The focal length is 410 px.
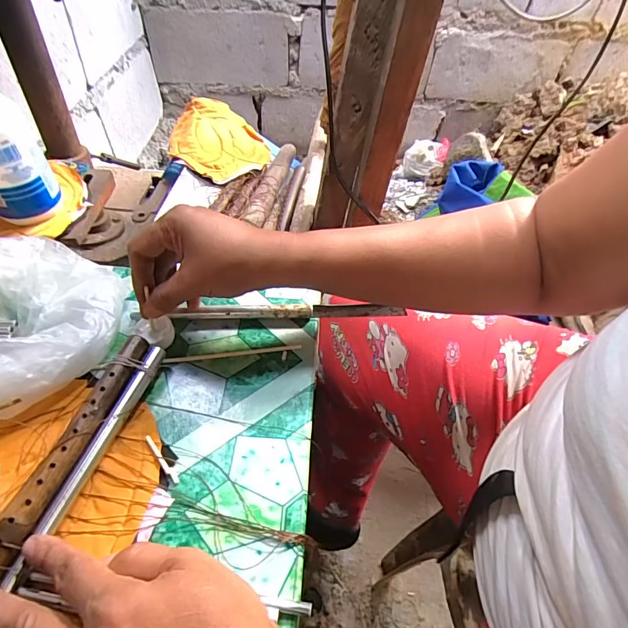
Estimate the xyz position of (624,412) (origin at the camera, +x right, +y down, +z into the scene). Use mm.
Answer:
(147, 47, 197)

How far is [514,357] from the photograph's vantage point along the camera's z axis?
41.5cm

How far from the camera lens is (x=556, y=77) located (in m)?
1.284

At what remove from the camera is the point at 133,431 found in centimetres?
29.7

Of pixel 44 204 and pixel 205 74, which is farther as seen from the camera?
pixel 205 74

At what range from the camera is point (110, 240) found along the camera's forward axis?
27.09 inches

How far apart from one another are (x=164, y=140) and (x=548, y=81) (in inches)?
46.19

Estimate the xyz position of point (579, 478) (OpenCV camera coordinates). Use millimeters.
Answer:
(145, 90, 226)

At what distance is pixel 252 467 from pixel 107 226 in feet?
1.864

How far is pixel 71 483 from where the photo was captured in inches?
10.39

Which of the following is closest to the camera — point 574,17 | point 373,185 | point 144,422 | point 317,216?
point 144,422

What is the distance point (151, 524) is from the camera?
25.6 cm

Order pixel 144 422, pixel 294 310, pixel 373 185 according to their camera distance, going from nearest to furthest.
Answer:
1. pixel 144 422
2. pixel 294 310
3. pixel 373 185

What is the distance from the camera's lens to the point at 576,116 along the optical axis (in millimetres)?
1204

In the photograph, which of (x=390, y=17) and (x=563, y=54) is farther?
(x=563, y=54)

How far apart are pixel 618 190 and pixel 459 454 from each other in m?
0.271

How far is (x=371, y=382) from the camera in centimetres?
46.6

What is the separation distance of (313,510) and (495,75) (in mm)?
1330

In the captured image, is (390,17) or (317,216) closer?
(390,17)

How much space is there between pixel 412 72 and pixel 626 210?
305 mm

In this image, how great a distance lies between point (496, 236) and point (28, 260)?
382mm

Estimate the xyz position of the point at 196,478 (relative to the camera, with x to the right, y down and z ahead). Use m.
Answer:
(-0.080, 0.111, 0.282)

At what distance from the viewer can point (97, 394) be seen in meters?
0.293
